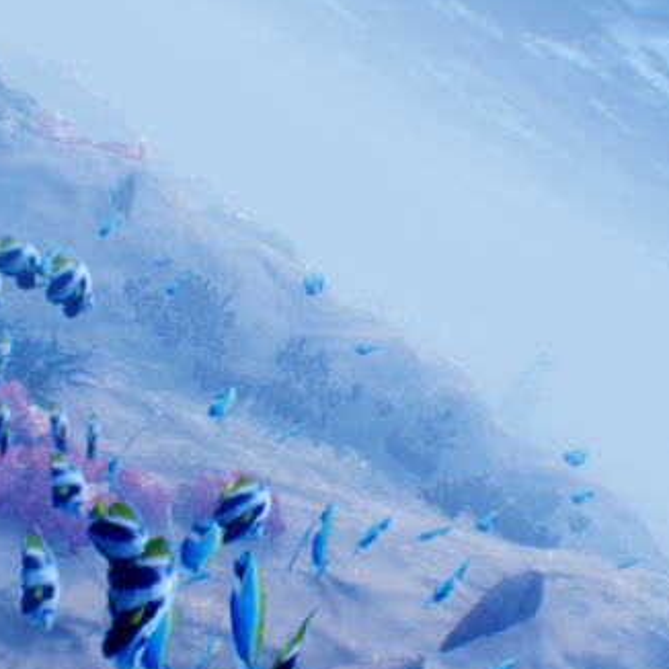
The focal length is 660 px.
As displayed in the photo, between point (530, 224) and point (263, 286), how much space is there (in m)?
60.1

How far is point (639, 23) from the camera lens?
16993 millimetres

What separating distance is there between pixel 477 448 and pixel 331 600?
9.54 m

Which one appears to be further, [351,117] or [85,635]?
[351,117]

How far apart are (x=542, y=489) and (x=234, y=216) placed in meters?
17.0

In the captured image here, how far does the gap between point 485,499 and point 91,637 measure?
9969mm

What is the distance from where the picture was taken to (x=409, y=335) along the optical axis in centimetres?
1841

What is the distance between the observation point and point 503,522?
568 inches

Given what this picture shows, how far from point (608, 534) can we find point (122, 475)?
1411 cm

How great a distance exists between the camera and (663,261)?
4641cm

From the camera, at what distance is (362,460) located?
14313 mm

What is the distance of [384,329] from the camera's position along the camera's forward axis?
1780 cm

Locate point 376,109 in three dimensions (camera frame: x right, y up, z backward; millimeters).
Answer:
(3409, 19503, -57868)

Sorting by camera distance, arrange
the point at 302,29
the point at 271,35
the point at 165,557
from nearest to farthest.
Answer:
the point at 165,557 → the point at 302,29 → the point at 271,35

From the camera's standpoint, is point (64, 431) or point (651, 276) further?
point (651, 276)

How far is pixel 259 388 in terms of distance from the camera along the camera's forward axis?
14.8m

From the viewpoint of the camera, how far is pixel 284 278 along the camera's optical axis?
17.8 meters

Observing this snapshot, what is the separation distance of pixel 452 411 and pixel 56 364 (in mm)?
9262

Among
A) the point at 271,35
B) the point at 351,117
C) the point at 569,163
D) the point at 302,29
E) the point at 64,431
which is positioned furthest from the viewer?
the point at 351,117

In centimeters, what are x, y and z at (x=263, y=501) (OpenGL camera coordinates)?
(-50, -114, -443)

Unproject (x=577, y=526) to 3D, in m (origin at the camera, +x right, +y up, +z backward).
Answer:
(6.09, -4.89, -17.34)

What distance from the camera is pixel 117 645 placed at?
2718mm

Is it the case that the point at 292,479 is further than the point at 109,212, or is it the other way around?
the point at 109,212
